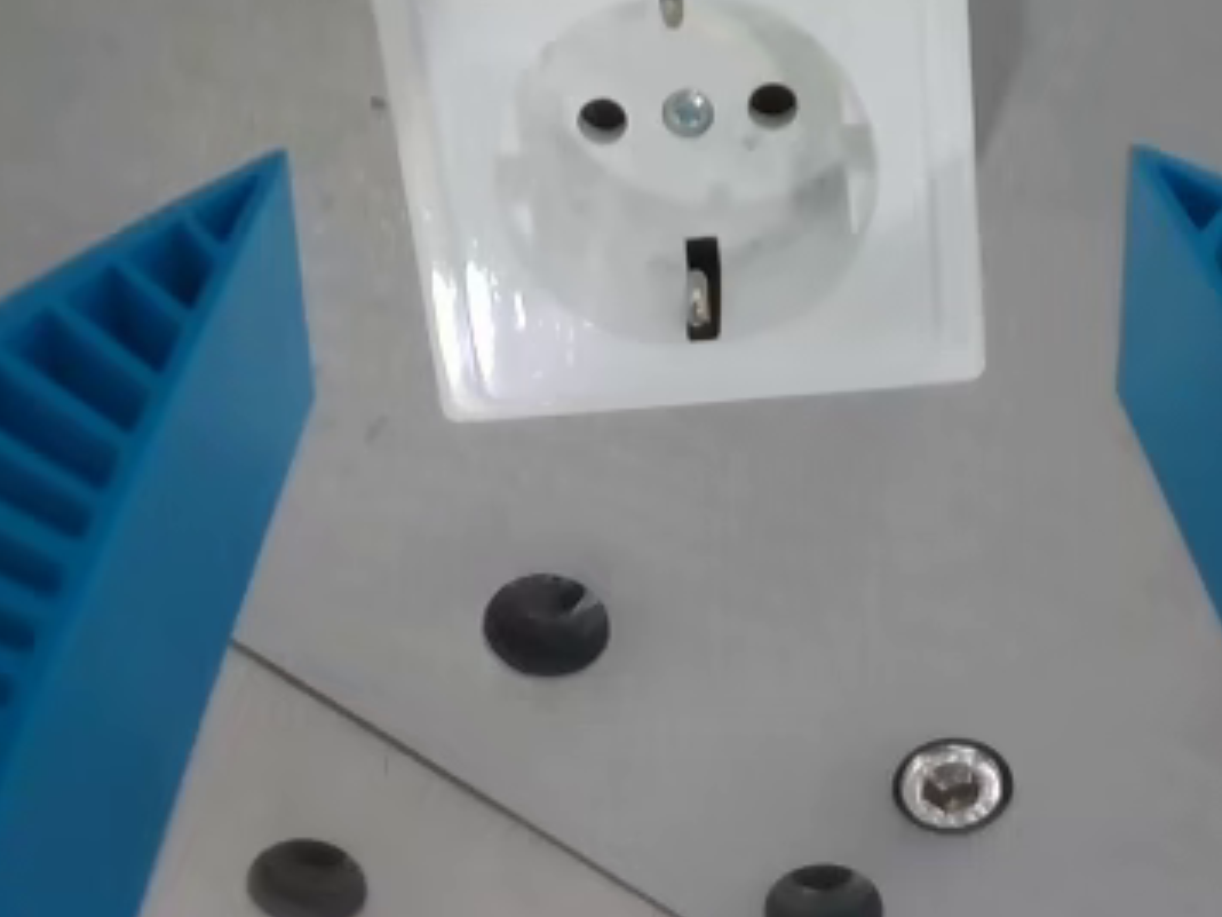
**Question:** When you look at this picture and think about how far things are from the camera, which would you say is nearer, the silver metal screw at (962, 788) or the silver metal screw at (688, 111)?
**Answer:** the silver metal screw at (688, 111)

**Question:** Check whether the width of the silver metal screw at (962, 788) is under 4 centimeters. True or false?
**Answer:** true

